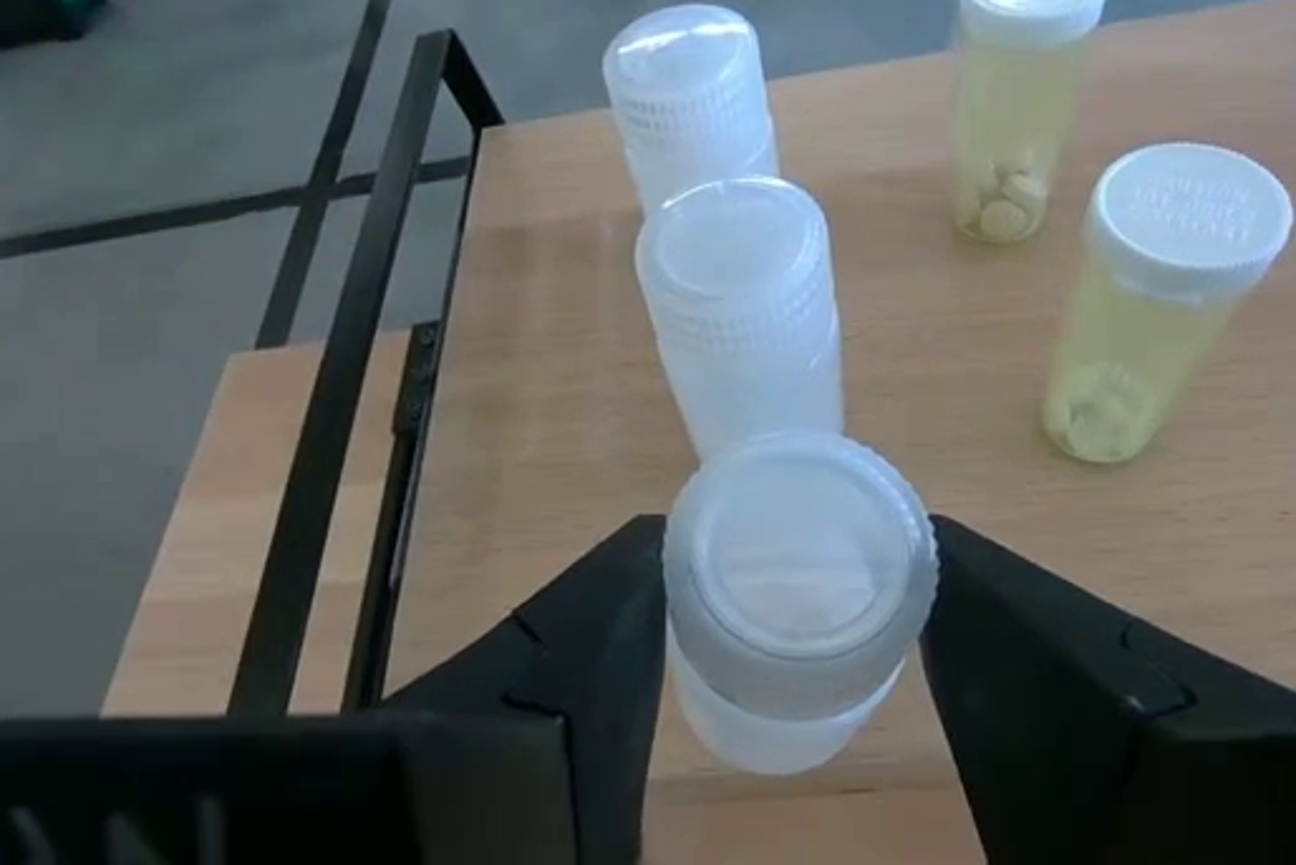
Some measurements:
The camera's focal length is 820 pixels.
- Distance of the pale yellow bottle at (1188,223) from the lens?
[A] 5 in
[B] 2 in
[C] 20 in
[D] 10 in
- A
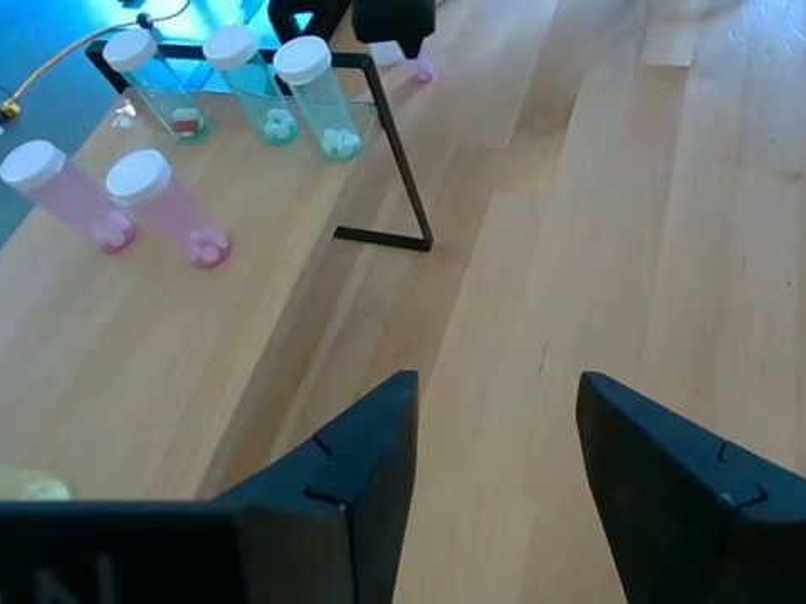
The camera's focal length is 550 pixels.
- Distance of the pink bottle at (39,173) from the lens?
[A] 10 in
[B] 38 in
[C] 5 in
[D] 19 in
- A
